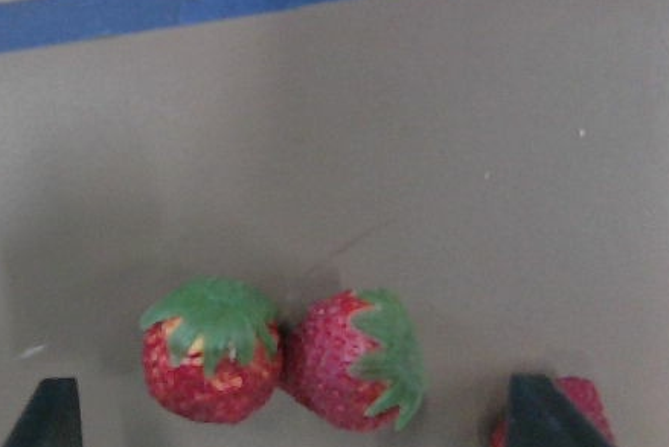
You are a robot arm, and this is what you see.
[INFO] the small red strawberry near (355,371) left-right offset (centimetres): right 1.3
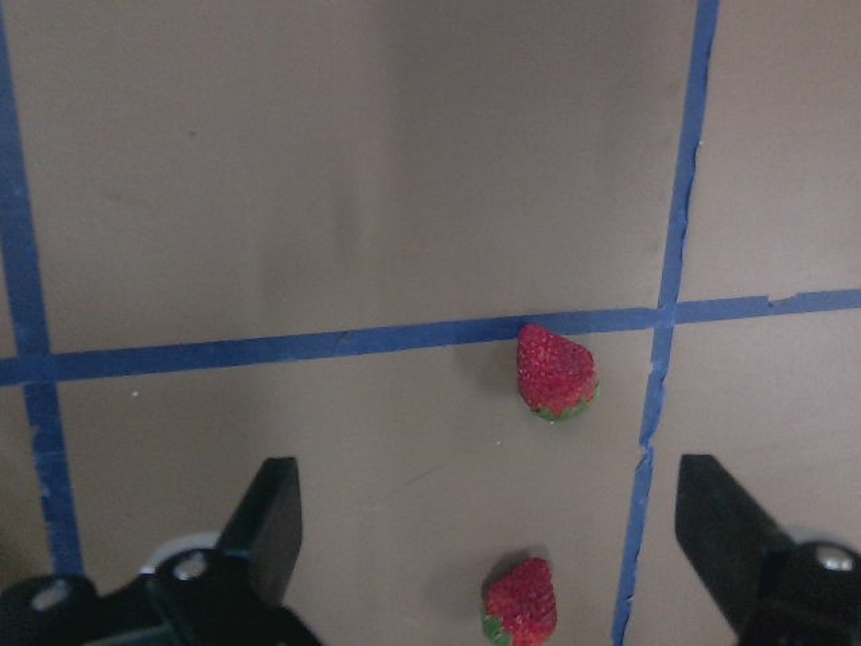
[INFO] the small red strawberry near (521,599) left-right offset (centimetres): right 2.1
